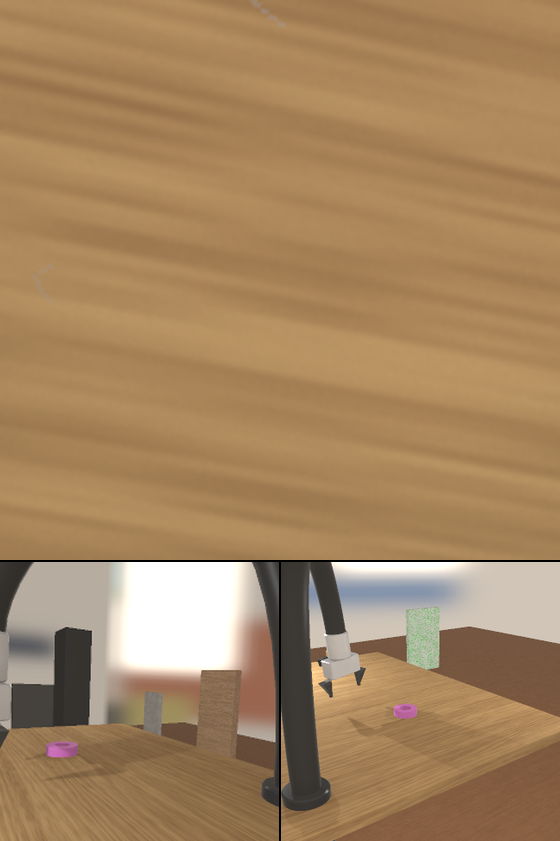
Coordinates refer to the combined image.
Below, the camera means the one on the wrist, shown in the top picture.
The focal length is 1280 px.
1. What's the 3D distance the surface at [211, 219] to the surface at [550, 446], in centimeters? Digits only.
4.1
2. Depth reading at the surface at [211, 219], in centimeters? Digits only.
12.7
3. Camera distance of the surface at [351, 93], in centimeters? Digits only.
12.3
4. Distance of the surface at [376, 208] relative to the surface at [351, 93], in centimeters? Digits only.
1.1
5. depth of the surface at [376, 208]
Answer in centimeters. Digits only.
12.5
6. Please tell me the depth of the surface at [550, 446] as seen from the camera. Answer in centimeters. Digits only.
13.0
